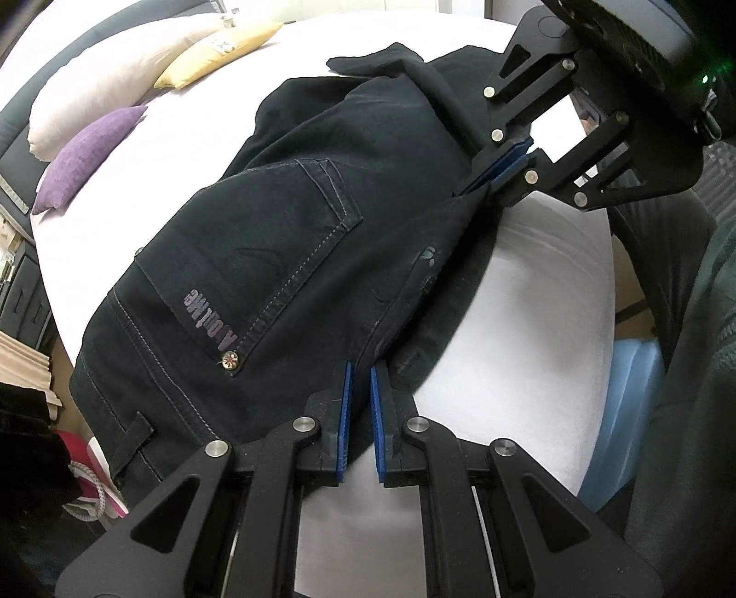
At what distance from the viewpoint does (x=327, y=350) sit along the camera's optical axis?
15.6cm

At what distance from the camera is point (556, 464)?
12.8cm

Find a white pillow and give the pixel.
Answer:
(115, 74)

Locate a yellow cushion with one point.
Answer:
(216,51)

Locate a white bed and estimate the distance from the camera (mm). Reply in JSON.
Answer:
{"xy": [193, 152], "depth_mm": 346}

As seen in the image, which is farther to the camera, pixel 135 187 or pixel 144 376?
pixel 135 187

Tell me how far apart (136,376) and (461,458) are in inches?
7.71

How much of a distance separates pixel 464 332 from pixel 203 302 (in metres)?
0.161

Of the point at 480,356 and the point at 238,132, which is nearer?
the point at 480,356

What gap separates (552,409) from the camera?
0.144 metres

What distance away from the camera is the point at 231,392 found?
15.0 centimetres

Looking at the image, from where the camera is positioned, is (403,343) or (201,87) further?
(201,87)

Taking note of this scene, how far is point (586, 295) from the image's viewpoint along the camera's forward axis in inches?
6.91

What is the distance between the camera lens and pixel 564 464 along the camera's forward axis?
12.7 centimetres

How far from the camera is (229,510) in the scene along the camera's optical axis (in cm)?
5.3

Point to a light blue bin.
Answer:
[630,405]

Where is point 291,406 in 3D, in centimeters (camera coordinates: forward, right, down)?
(14.7, -3.8, 5.8)

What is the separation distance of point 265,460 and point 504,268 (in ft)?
0.646

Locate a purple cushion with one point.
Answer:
(88, 157)

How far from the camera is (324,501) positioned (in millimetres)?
138

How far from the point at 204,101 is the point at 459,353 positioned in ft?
2.468

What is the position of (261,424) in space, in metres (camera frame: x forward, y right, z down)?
(0.143, -0.057, 0.069)
